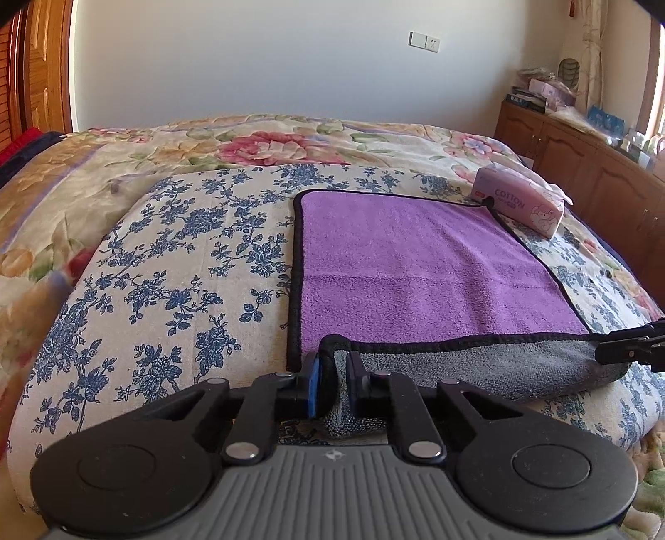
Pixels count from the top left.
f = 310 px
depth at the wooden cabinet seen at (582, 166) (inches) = 39
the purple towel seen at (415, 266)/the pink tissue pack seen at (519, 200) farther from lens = pink tissue pack
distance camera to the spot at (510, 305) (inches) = 10
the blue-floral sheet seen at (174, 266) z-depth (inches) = 10
